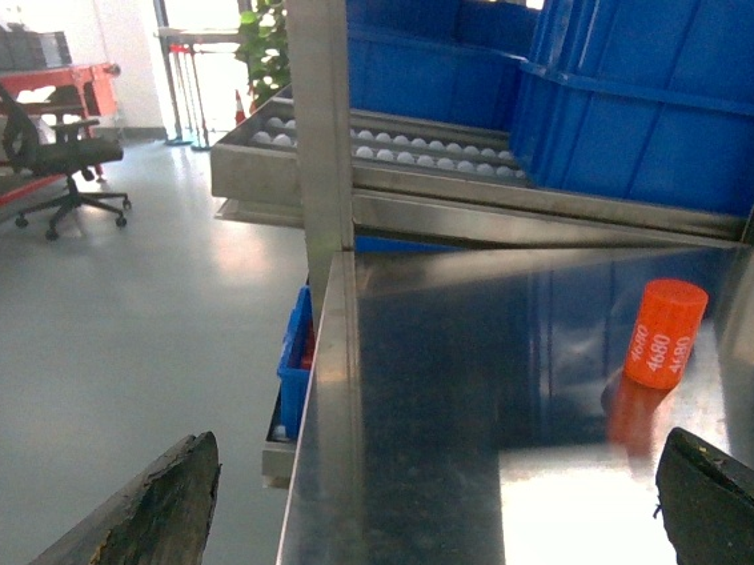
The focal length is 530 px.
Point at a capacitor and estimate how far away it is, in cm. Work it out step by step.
Pixel: (666, 335)
Edge pixels: (648, 386), (680, 280)
Size in pixels = sqrt((680 - 648)**2 + (386 - 280)**2) = 111 px
Physical size ~ 9.3 cm
Depth = focal length * physical size / size in pixels = 530 * 9.3 / 111 = 44.4 cm
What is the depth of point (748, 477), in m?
0.08
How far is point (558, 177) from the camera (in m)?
0.80
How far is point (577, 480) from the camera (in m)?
0.36
